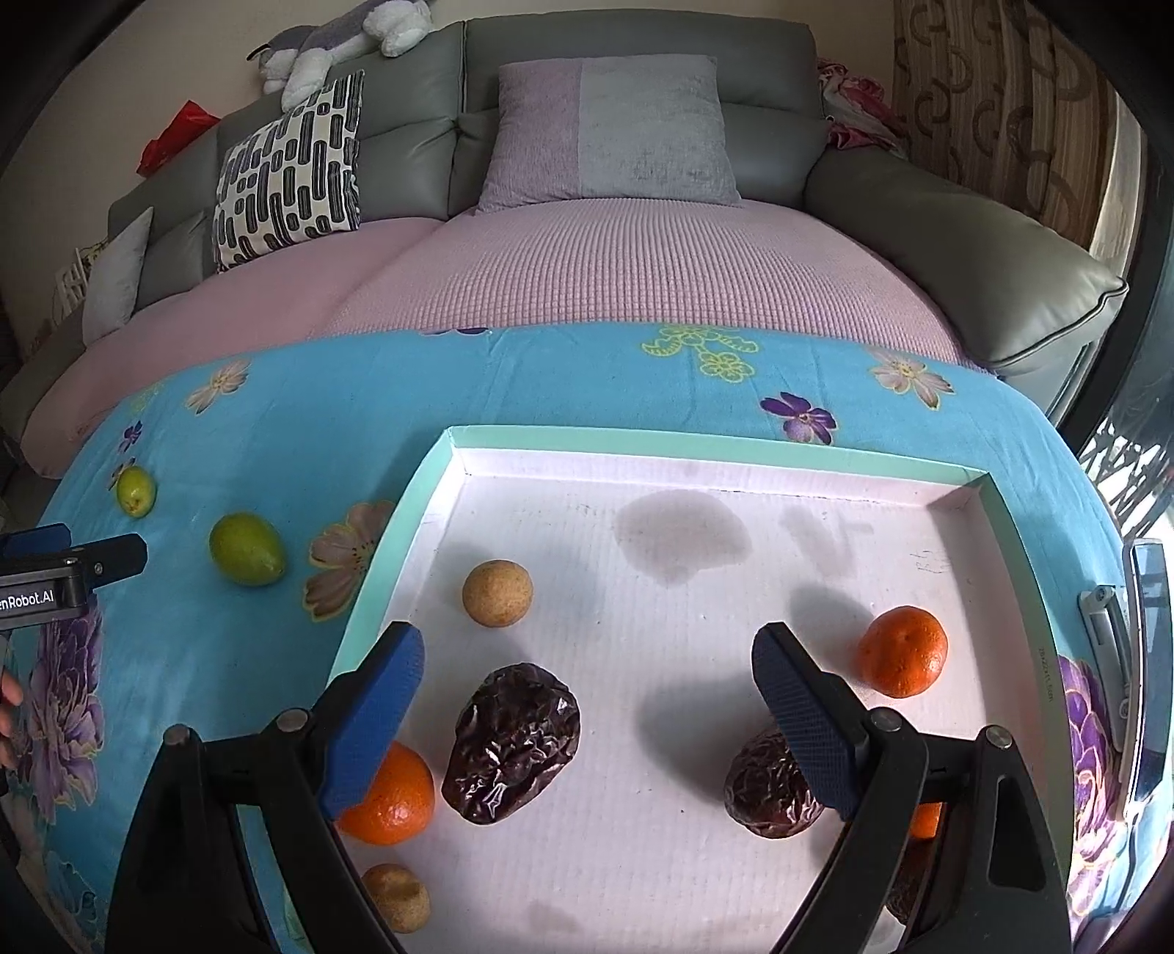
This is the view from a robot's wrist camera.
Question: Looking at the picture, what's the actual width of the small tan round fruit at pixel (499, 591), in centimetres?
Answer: 2.7 cm, roughly.

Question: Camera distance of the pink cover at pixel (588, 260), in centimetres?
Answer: The depth is 39.8 cm.

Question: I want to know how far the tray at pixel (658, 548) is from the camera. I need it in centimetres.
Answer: Roughly 19.2 cm.

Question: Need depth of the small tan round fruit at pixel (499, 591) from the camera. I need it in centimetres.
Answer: Estimated at 16.0 cm.

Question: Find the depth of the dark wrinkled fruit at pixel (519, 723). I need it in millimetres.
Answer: 118 mm.

